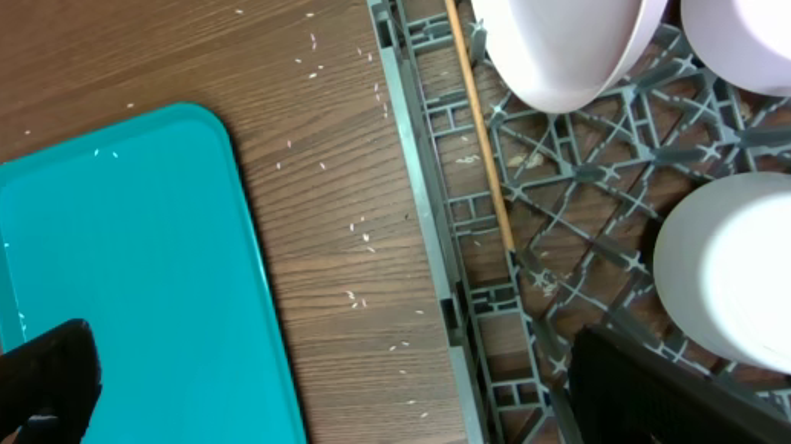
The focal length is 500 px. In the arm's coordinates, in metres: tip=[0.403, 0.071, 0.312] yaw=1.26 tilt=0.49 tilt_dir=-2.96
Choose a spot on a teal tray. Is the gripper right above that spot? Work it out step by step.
Teal tray: pixel (120, 244)
Going straight down, the gripper lands at: (421, 225)
Gap right in the picture ≈ -0.296 m
Gap up in the picture ≈ -0.040 m
Picture right, in the arm's axes = (cos(yaw), sin(yaw)) = (cos(1.26), sin(1.26)) = (0.306, 0.952)
Picture up, in the arm's axes = (-sin(yaw), cos(yaw)) = (-0.952, 0.306)
Move = gap right * picture right + gap up * picture up = -0.296 * (0.306, 0.952) + (-0.040) * (-0.952, 0.306) = (-0.052, -0.294) m
Target = tip + move = (0.403, 0.071) + (-0.052, -0.294) = (0.351, -0.223) m
Length of the move = sqrt((-0.052)^2 + (-0.294)^2) = 0.299 m
Lined up (within 0.02 m)? 0.299 >= 0.02, so no
